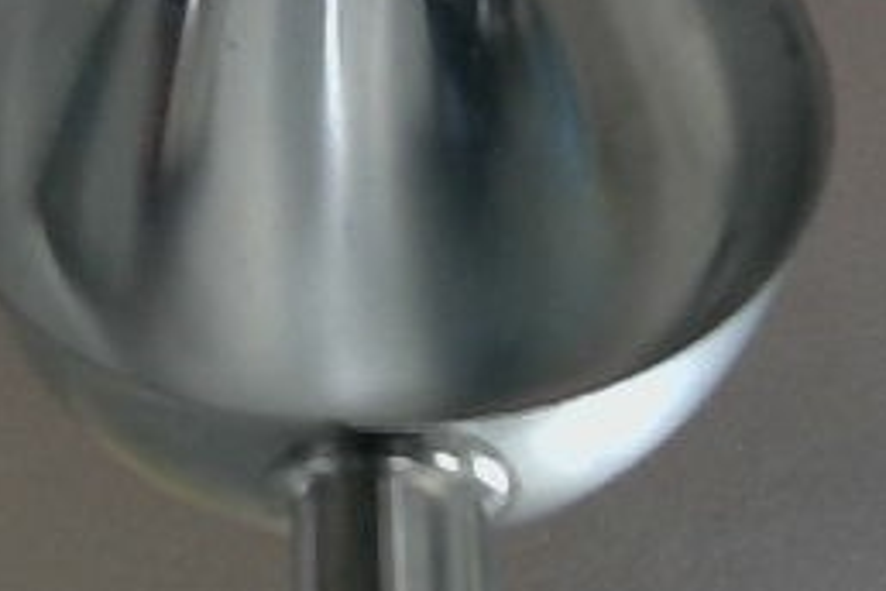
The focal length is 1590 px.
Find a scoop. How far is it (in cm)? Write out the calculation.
Location: (379, 142)
Edge pixels: (120, 452), (827, 148)
Apparent span = √((827 - 120)² + (452 - 148)²) = 770 px
Physical span ≈ 7.1 cm
Depth = focal length · physical span / apparent span = 1590 · 7.1 / 770 = 14.7 cm
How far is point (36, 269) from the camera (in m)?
0.143
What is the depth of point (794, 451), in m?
0.434
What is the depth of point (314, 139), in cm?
14.7
